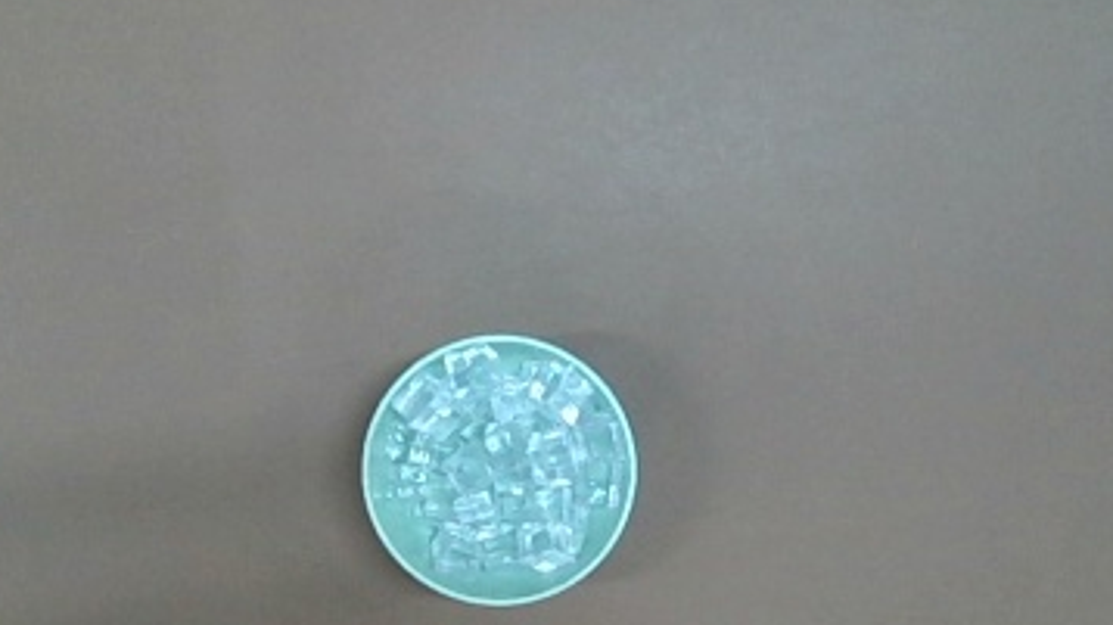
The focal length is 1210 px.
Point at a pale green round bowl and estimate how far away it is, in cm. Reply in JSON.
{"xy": [408, 536], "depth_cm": 60.3}
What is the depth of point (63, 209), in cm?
62.3
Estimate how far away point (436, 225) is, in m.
0.625
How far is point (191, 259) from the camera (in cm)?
62.6
